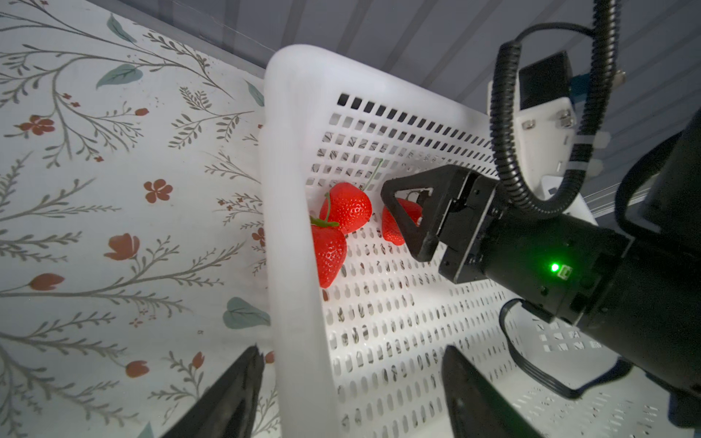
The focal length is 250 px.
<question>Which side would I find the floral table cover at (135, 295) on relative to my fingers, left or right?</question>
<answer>Left.</answer>
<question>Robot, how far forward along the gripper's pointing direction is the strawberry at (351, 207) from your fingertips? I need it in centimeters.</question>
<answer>Roughly 10.5 cm.</answer>
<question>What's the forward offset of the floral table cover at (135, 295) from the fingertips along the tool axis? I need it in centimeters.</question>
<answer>Roughly 4.5 cm.</answer>
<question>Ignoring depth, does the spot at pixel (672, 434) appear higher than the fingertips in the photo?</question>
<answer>No.</answer>
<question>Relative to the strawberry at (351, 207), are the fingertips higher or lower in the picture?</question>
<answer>Lower.</answer>
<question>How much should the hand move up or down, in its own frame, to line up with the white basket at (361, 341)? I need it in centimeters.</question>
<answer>7.9 cm down.</answer>
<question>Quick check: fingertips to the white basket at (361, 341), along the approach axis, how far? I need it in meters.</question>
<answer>Roughly 0.069 m.</answer>
